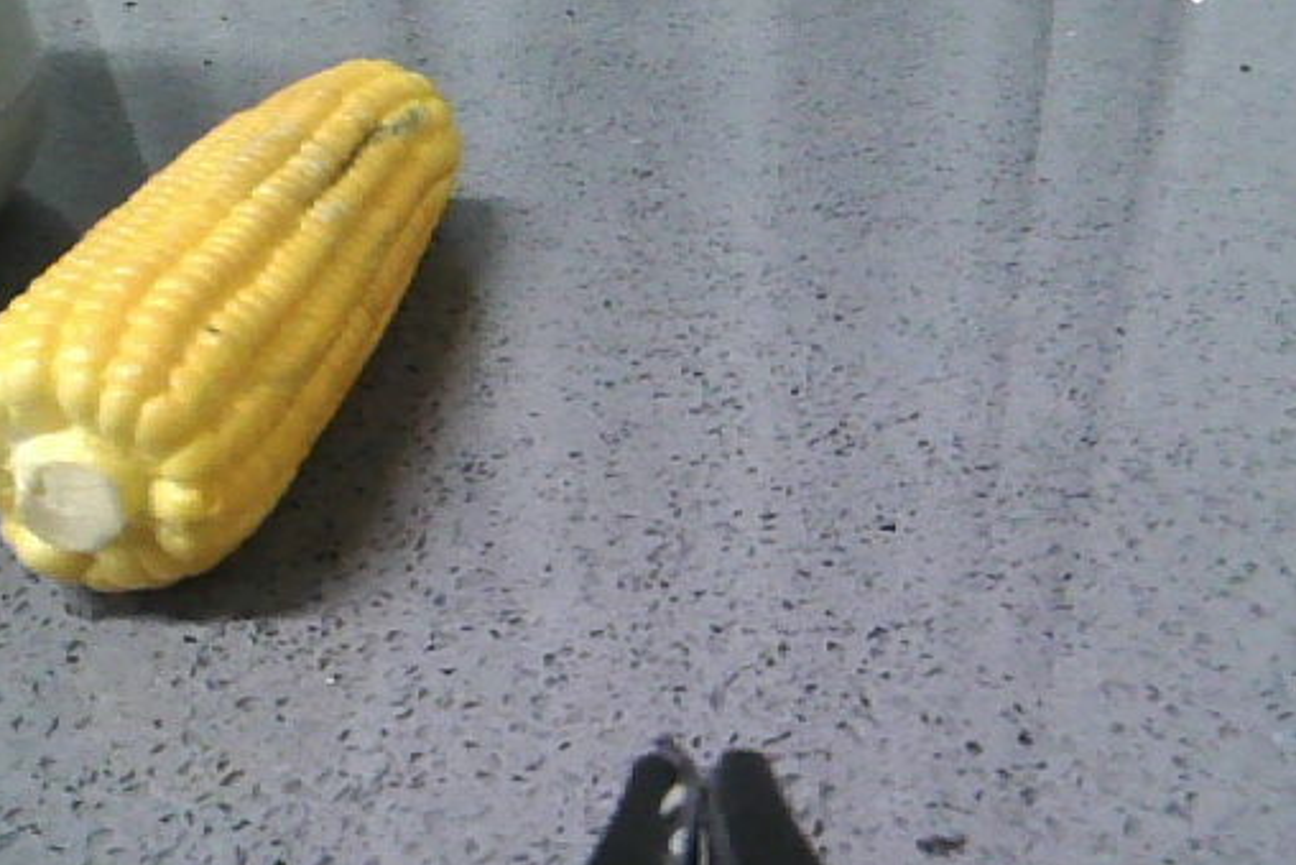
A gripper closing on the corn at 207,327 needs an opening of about 1.9 inches.
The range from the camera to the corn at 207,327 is 7.3 inches.
